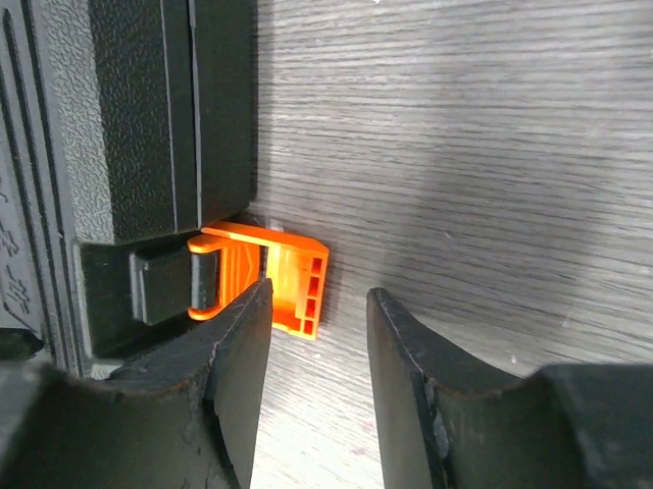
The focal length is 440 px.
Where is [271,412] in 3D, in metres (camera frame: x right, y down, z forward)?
(-0.026, 0.079, 0.206)

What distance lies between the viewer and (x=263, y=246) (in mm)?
171

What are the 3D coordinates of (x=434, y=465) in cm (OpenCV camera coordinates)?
(1.5, 3.1, 6.2)

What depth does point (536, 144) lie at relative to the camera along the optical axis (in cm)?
11.2

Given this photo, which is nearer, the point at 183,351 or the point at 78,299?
the point at 183,351

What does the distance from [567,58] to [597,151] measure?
23 mm

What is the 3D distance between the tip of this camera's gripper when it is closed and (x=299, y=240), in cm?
2.2

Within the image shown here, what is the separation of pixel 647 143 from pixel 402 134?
0.061 m

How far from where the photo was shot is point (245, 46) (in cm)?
14.6

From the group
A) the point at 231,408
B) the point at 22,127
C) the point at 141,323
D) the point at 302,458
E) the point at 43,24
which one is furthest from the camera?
the point at 302,458

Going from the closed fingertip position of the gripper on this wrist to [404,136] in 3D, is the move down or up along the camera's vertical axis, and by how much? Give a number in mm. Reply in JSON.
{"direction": "up", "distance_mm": 50}

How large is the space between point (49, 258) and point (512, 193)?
0.475 feet

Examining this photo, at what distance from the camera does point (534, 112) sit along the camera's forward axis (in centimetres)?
11.0

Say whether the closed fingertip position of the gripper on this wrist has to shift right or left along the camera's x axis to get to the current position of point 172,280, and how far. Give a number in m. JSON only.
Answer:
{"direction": "left", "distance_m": 0.049}

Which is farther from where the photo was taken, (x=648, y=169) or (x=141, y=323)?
(x=141, y=323)

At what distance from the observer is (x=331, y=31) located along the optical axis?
0.137 m

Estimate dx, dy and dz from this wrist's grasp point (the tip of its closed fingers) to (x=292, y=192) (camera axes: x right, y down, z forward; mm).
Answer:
(-10, -37, 14)

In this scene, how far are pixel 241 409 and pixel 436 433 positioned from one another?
0.055m

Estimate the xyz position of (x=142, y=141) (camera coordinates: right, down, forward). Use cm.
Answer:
(-5.2, -2.9, 12.3)

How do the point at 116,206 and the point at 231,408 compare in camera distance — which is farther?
the point at 116,206

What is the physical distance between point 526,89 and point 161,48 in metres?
0.096

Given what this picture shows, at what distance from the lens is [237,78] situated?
0.146 m

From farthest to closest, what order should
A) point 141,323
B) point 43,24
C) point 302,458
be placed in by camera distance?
point 302,458 > point 141,323 > point 43,24

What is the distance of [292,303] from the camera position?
0.168 metres

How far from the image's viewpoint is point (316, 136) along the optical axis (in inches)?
5.93

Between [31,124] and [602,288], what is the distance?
0.163 m

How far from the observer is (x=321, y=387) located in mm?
182
